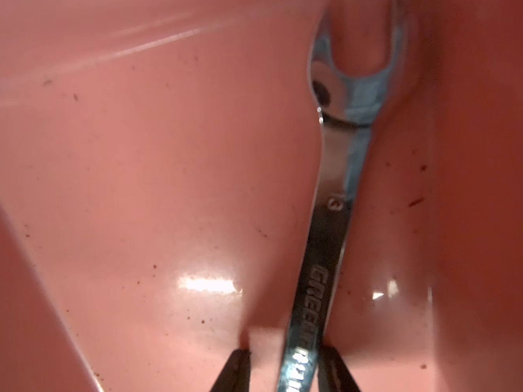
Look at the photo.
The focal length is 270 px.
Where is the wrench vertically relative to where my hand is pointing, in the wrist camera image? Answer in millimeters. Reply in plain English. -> Move 82 millimetres up.
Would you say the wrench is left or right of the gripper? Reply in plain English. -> Right for the wrench.
